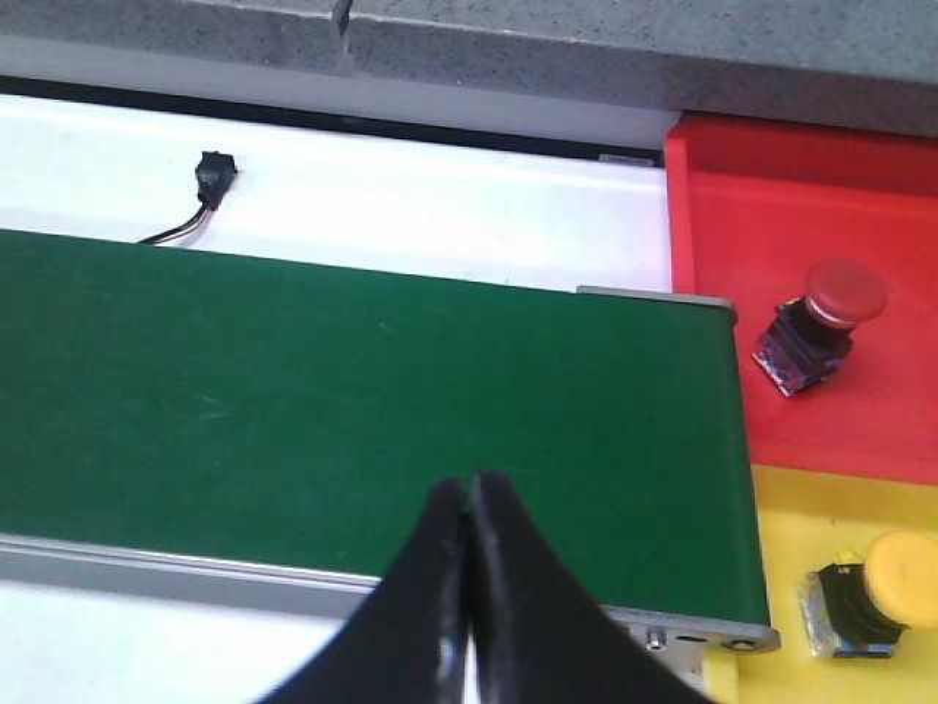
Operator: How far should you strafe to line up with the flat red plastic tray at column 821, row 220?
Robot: Right by 23 centimeters.
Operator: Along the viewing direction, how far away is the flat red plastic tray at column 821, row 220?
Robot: Around 47 centimeters.
